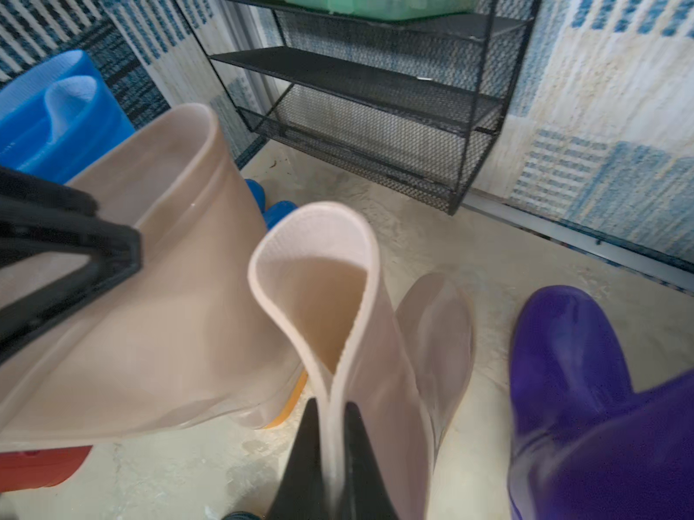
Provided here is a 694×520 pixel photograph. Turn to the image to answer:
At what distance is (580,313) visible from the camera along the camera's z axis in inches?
11.95

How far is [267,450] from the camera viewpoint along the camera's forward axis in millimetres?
311

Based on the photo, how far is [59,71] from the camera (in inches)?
8.18

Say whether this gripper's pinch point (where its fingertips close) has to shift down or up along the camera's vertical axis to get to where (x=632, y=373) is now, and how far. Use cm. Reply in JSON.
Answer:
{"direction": "down", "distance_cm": 5.4}

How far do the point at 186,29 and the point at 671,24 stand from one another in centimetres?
53.3

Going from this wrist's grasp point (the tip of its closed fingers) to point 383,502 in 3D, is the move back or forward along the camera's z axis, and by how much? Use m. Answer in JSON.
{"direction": "back", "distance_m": 0.036}

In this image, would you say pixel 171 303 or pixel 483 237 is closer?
pixel 171 303

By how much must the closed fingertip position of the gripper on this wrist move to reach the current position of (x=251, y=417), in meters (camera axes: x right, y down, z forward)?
(-0.088, 0.092, 0.182)

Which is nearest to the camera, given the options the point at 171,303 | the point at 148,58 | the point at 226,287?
the point at 171,303

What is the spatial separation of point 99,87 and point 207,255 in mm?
124

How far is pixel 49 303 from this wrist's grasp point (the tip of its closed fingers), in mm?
100

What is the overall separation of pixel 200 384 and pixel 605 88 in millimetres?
406

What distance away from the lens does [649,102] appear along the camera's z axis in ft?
0.891

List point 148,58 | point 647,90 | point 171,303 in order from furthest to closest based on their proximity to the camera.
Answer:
point 148,58 → point 647,90 → point 171,303

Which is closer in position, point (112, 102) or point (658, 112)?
point (112, 102)

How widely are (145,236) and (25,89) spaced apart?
0.203 m

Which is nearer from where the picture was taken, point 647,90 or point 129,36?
point 647,90

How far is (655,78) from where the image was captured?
10.18 inches

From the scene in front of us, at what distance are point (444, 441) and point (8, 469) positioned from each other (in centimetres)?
42.4

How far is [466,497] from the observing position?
0.273m

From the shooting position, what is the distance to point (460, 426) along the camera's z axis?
0.300m

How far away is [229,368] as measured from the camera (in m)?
0.192

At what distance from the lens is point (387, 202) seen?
1.477 feet

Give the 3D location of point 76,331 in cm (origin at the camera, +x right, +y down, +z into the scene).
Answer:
(-10.8, 2.7, 11.0)

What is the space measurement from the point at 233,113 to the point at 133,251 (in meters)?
0.508

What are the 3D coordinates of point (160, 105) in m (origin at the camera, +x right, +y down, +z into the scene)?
(-0.282, -0.217, 0.423)

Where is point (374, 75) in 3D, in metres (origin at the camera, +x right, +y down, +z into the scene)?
(0.033, -0.217, 0.370)
